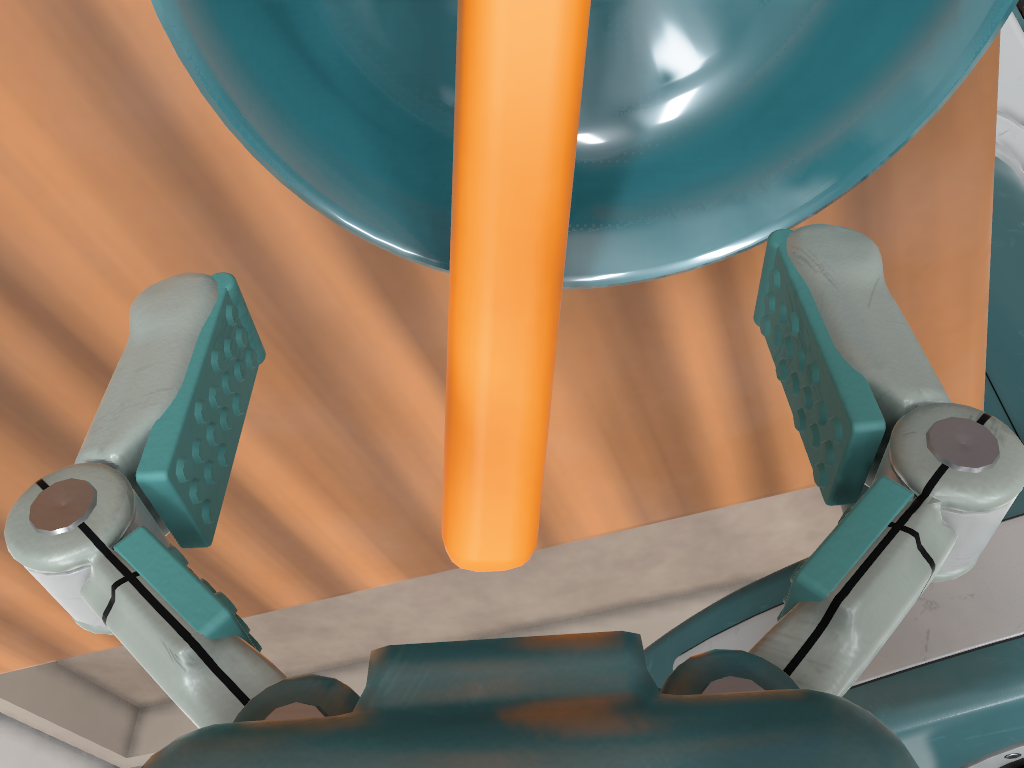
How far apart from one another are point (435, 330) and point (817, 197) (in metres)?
0.125

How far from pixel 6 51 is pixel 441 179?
0.103 m

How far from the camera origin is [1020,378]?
408mm

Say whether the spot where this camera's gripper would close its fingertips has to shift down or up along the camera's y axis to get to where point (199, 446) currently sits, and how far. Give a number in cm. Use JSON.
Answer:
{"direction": "down", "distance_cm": 2.0}

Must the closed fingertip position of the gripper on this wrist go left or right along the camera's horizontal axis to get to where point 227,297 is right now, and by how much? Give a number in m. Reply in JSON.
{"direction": "left", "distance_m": 0.036}

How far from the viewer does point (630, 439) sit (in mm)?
301

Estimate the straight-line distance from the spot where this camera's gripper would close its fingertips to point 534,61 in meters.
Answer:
0.044

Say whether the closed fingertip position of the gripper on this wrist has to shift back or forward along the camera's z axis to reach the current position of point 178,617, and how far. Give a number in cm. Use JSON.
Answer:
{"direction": "back", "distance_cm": 3.9}

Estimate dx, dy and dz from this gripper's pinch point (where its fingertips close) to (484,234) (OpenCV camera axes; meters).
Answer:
(-0.004, -0.014, 0.034)

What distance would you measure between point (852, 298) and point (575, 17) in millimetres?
68

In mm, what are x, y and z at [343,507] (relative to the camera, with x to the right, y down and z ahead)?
(-64, 47, 325)

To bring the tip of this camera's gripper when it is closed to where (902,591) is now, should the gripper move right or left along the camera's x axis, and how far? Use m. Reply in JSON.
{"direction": "right", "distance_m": 0.038}

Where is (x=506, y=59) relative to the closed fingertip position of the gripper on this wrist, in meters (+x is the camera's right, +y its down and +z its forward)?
(0.000, -0.039, 0.019)

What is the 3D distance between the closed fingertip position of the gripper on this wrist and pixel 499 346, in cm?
4.5

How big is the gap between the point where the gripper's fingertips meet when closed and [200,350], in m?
0.041

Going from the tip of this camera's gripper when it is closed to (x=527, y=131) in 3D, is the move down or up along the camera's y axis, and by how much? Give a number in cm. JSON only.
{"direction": "up", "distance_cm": 2.9}

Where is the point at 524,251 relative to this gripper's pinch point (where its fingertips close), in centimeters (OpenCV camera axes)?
(0.3, -1.1, 3.6)

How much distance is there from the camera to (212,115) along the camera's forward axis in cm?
20.4

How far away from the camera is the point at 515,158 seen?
0.147 meters

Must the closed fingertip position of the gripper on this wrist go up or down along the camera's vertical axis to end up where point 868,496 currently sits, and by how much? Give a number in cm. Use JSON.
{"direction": "down", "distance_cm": 2.4}
